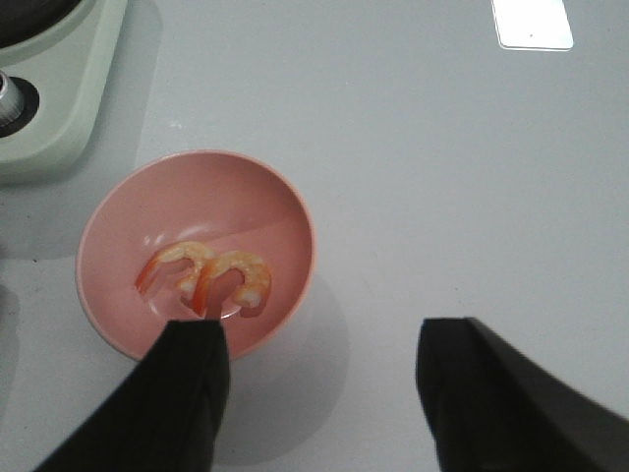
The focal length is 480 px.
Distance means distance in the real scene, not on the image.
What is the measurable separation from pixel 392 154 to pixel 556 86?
16.2 cm

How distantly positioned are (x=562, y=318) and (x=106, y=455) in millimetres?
325

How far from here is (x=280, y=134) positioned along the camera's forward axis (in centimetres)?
38.7

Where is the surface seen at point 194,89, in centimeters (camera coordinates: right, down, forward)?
(-9.8, -11.2, 40.4)

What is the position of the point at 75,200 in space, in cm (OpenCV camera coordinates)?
(-17.3, -1.8, 35.6)

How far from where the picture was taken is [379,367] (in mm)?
311

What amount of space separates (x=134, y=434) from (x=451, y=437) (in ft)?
0.181

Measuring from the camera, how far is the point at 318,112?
397 millimetres

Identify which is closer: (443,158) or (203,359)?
(203,359)

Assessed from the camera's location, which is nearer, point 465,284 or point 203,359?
point 203,359

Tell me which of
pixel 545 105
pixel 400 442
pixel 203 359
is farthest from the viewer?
pixel 545 105

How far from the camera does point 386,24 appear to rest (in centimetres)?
44.3

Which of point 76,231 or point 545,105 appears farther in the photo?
point 545,105

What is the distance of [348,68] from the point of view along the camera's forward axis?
41.9cm

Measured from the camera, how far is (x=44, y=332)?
1.031 feet

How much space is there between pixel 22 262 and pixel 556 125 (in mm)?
417

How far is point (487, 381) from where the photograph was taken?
9.0cm

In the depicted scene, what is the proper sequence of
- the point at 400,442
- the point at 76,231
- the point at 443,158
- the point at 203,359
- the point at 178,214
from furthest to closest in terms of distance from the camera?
the point at 443,158 > the point at 76,231 > the point at 178,214 > the point at 400,442 > the point at 203,359

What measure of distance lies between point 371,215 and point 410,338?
0.302 feet

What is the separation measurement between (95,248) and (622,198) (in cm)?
37.2

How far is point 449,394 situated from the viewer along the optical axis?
88 mm

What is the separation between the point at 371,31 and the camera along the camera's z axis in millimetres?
438

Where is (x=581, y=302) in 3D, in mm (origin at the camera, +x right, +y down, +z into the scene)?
(184, 53, 334)
